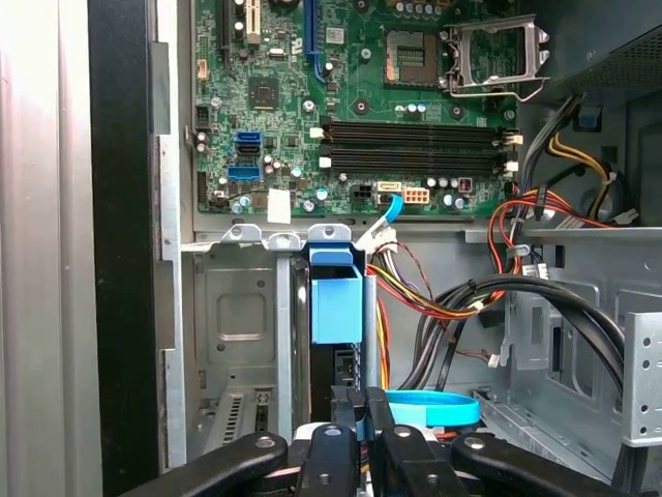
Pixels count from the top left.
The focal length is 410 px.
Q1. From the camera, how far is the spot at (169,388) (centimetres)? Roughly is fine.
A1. 15

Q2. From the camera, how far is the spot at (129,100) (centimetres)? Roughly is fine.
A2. 14

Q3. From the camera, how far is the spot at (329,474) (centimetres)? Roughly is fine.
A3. 9

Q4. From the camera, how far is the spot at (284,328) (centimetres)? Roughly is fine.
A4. 17

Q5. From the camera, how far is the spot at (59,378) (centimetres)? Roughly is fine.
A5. 31

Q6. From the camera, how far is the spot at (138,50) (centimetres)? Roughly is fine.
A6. 14

